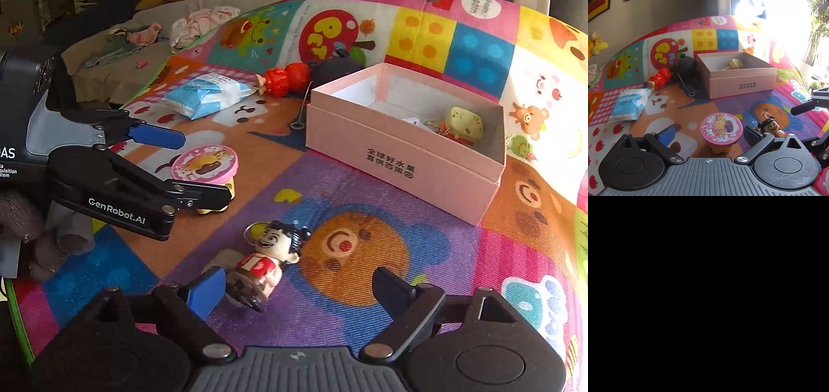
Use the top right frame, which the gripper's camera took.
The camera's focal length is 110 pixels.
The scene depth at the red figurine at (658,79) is 30 cm.
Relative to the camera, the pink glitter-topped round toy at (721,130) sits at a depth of 14 cm.
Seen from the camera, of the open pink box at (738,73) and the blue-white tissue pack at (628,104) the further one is the open pink box.
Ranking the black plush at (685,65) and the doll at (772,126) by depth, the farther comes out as the black plush.
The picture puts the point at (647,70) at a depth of 36 cm.
